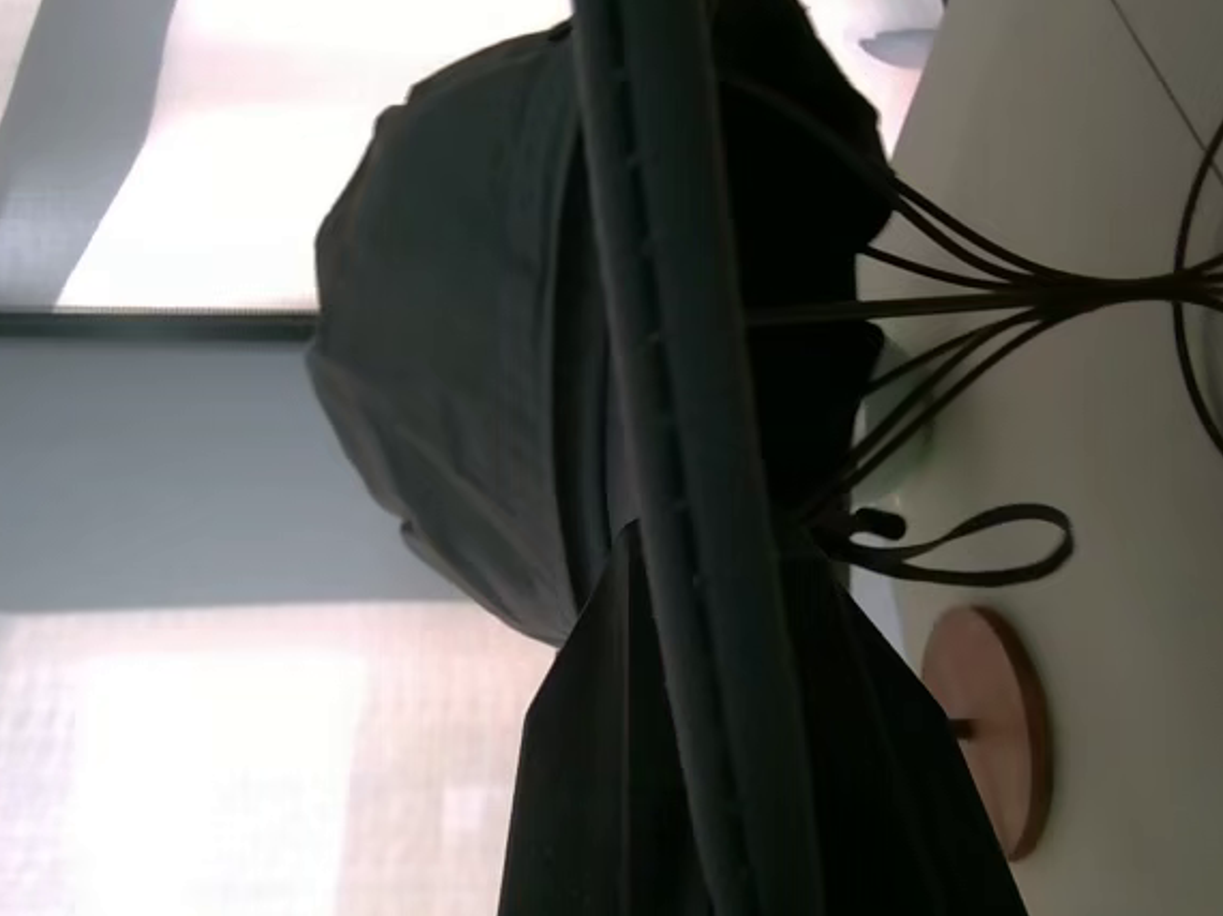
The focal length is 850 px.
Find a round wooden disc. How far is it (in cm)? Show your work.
Location: (1000, 726)
Opposite edges: (949, 610), (1047, 817)
Apparent size = √((1047 - 949)² + (817 - 610)²) = 229 px
Real size ≈ 12.7 cm
Distance = focal length · real size / apparent size = 850 · 12.7 / 229 = 47.1 cm
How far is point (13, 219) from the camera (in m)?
0.931
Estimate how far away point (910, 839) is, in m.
0.061
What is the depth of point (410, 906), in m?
0.708
